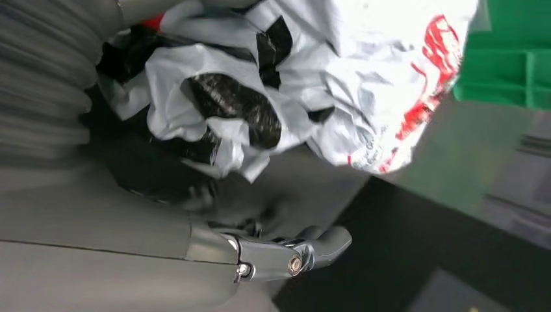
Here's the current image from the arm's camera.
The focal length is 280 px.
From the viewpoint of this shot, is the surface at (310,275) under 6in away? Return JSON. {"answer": false}
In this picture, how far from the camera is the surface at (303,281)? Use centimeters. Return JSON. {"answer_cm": 22.6}
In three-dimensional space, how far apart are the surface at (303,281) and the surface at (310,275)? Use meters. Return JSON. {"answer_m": 0.007}
